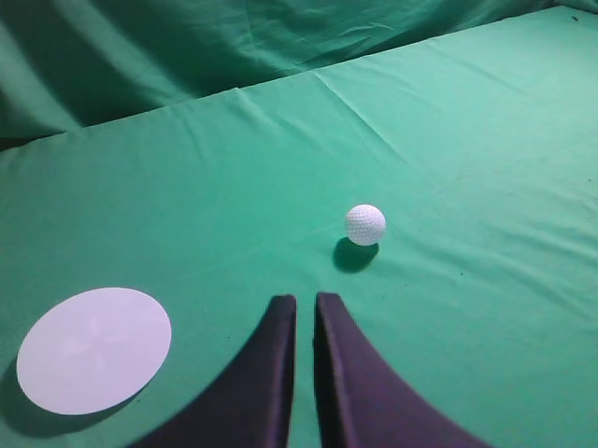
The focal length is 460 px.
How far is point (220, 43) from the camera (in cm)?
72.8
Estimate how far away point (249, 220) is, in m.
0.499
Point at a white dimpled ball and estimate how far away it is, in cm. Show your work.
Position in the image: (364, 221)
Edges: (365, 204), (365, 245)
Apparent span = 245 - 204 = 41 px
Real span: about 3.9 cm
Distance = focal length * real span / apparent span = 460 * 3.9 / 41 = 43.8 cm
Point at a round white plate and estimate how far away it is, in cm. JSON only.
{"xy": [100, 344], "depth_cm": 38.6}
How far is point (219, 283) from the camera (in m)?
0.435
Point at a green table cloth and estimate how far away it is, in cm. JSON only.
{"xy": [206, 204], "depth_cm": 52.6}
